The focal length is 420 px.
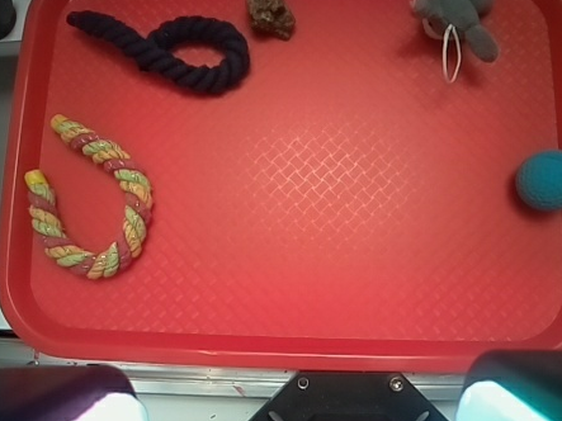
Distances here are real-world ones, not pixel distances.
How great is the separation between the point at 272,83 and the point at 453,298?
0.661 ft

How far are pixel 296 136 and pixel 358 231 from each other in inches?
3.20

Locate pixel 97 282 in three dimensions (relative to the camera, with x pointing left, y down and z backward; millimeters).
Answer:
(130, 50, -292)

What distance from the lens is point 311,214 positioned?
0.970 ft

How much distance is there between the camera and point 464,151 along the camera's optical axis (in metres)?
0.30

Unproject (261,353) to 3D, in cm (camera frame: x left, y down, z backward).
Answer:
(1.3, 9.3, -26.9)

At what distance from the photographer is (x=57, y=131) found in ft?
1.00

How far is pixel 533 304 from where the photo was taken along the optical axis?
11.08 inches

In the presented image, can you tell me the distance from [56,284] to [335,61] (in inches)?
10.16

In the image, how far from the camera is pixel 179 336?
28.2cm

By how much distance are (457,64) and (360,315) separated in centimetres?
19.5

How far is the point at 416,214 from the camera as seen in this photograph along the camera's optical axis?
0.969ft

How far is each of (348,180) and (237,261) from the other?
97 mm

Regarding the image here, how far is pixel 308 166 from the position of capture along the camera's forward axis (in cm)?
30.2

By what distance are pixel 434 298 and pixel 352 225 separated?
77mm

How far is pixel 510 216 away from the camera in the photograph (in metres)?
0.29

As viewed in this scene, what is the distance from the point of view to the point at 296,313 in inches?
11.23

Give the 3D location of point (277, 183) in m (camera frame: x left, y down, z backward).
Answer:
(0.003, -0.019, -0.300)
